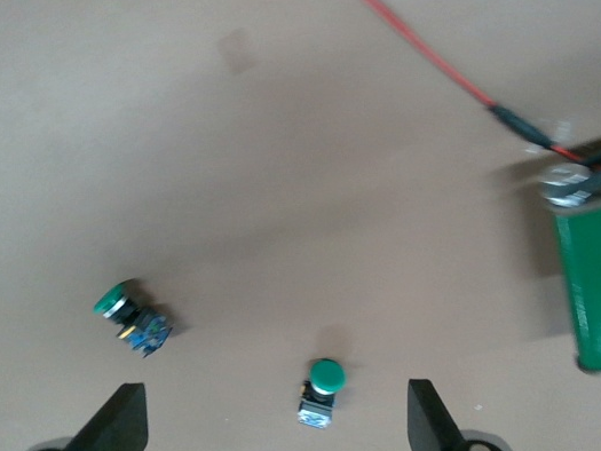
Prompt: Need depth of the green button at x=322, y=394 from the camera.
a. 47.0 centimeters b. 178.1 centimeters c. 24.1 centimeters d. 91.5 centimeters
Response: a

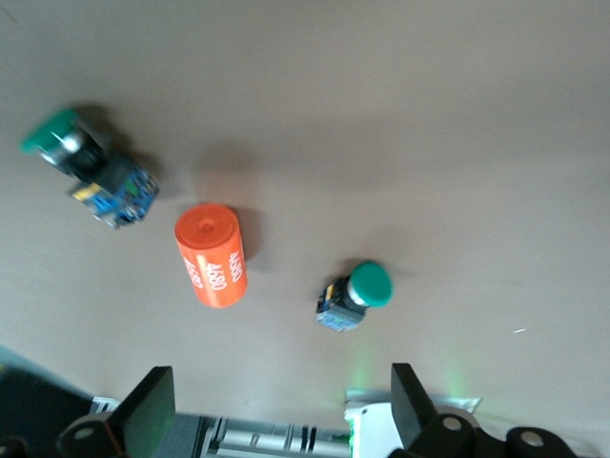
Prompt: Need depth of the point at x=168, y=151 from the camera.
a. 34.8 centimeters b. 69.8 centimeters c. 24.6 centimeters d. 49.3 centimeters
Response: c

